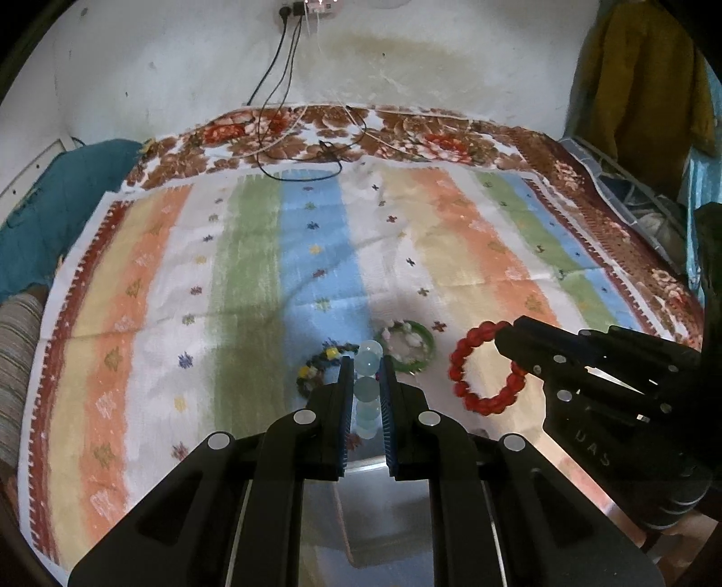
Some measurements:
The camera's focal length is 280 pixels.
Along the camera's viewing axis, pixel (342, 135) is 69.1cm out.
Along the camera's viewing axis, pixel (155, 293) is 33.6cm out.
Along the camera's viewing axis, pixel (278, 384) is 28.6cm out.
